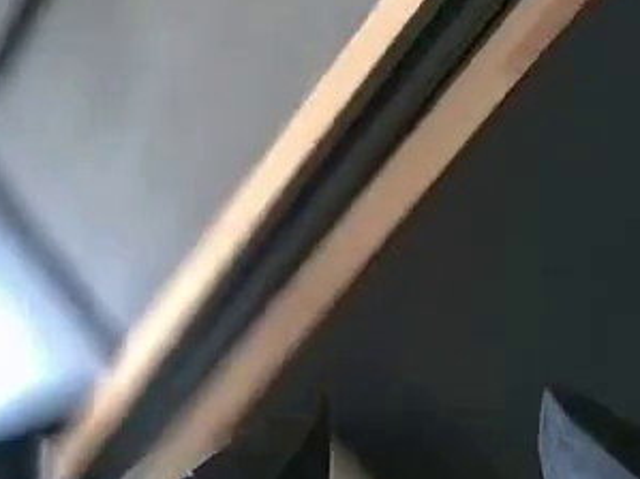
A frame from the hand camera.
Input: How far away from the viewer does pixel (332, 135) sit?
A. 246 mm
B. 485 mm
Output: A. 246 mm
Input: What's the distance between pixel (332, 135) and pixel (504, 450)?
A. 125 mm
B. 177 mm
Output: A. 125 mm
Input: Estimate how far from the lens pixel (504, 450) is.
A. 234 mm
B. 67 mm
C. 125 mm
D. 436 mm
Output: A. 234 mm
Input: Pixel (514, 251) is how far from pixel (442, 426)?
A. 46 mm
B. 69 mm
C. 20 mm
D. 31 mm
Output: B. 69 mm
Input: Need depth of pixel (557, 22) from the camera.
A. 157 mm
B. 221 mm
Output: B. 221 mm
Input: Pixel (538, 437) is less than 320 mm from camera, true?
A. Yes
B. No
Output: A. Yes
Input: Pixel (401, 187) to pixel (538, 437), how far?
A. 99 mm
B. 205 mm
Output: A. 99 mm
